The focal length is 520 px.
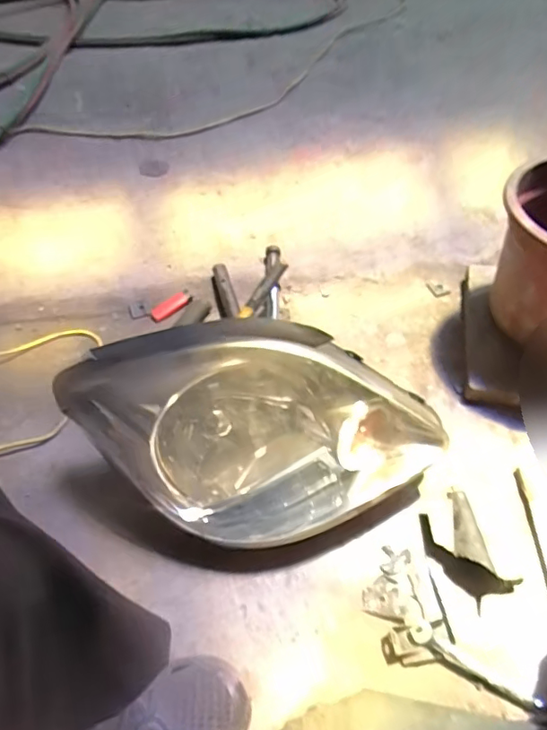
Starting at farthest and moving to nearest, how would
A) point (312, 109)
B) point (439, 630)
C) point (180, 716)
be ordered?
1. point (312, 109)
2. point (439, 630)
3. point (180, 716)

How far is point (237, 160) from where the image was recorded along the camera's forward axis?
1.075m

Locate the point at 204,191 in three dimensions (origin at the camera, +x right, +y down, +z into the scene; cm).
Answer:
(-13.6, -34.5, 104.1)

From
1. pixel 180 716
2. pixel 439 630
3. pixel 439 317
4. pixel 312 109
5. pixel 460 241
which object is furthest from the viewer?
pixel 312 109

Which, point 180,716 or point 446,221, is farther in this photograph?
point 446,221

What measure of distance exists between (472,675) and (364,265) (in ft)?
2.189

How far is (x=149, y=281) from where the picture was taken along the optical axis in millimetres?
948

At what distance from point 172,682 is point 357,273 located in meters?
0.710

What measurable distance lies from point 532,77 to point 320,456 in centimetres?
118.4

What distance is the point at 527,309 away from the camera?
0.754 metres

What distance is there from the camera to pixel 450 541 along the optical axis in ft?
2.056

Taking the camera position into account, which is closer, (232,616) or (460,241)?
(232,616)

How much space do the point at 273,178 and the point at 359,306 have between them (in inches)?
13.47

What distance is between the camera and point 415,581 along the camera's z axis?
0.624m

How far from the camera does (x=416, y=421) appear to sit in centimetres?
63.7

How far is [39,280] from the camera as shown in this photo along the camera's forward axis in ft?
3.012

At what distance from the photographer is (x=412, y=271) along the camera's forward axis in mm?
967

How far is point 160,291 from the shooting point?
3.071 ft

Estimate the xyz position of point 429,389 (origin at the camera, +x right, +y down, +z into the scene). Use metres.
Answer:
(0.243, 0.038, 0.813)

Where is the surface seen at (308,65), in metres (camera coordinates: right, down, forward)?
(0.079, -0.684, 1.194)

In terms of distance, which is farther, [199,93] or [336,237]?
[199,93]

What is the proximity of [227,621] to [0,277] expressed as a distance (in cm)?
68.8

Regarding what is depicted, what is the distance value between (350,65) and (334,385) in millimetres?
910
